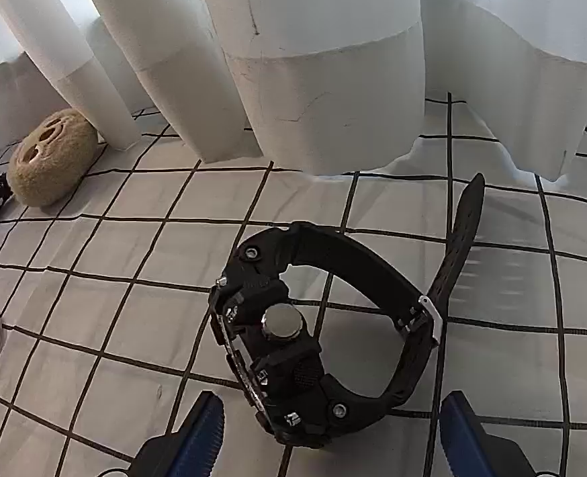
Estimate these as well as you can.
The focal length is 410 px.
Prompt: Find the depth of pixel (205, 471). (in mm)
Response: 89

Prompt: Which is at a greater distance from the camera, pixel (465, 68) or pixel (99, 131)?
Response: pixel (99, 131)

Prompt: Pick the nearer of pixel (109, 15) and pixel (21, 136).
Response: pixel (109, 15)

